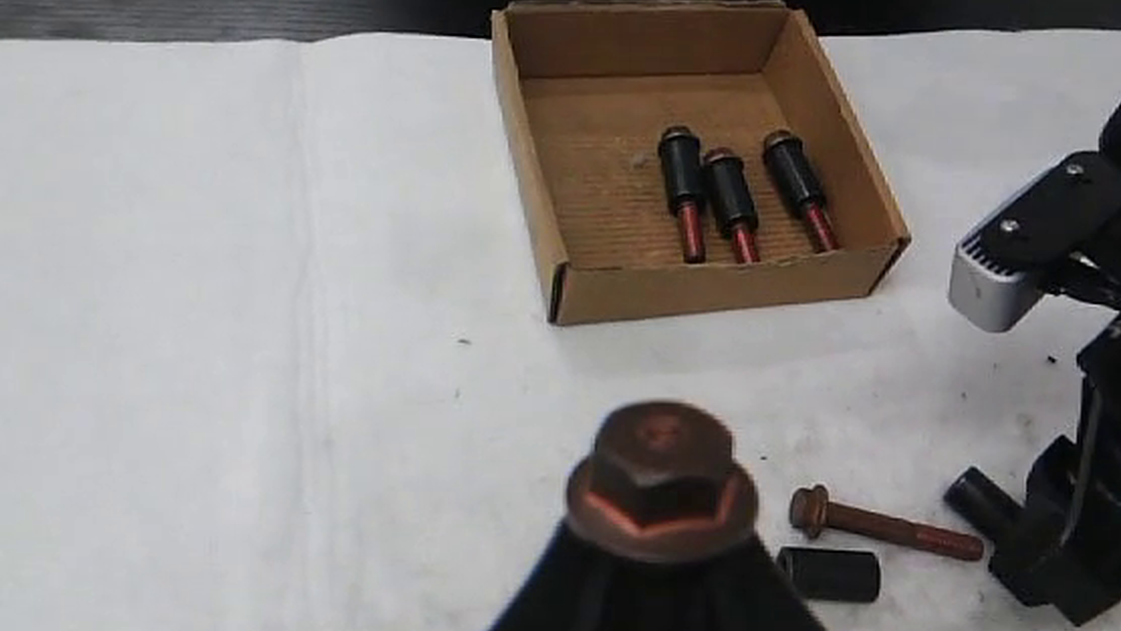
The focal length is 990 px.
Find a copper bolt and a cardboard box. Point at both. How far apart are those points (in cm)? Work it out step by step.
Copper bolt: at (813, 513), depth ≈ 36.4 cm
Cardboard box: at (593, 75), depth ≈ 50.2 cm
Offset in the image plane ≈ 21.3 cm
Depth offset = 50.2 - 36.4 = 13.8 cm
Distance = sqrt(offset in the image plane^2 + depth offset^2) = sqrt(21.3^2 + 13.8^2) = 25.4 cm
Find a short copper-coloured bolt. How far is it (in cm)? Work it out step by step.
Position in the image: (660, 494)
Edges: (569, 481), (751, 481)
Size in pixels = 751 - 569 = 182 px
True size ≈ 1.9 cm
Depth = focal length * true size / size in pixels = 990 * 1.9 / 182 = 10.3 cm
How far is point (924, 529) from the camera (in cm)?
37.6
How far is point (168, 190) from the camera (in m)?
0.41
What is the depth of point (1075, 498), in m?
0.31
